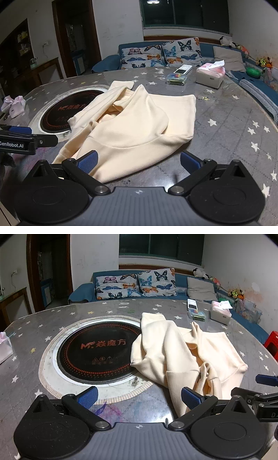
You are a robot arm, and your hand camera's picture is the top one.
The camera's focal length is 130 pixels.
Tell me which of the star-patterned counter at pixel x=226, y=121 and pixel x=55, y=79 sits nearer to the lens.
That's the star-patterned counter at pixel x=226, y=121.

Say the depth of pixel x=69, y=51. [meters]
About 2.129 meters.

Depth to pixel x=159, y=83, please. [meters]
0.424 meters.

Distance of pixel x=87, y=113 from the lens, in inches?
That's 9.8 inches.

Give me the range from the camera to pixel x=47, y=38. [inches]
Depth: 67.8 inches.

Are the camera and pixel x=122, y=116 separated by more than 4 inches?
Yes

